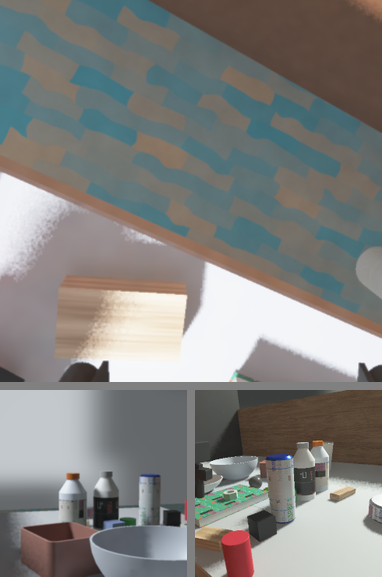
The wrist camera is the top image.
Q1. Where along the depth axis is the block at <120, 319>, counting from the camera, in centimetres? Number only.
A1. 22.9

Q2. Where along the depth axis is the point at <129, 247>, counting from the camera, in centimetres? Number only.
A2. 24.4

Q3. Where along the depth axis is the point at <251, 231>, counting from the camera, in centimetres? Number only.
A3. 89.0

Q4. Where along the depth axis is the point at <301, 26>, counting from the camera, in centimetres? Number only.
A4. 54.8

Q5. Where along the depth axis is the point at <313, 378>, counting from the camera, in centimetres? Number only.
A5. 26.1

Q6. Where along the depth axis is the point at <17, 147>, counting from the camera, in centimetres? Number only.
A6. 84.3

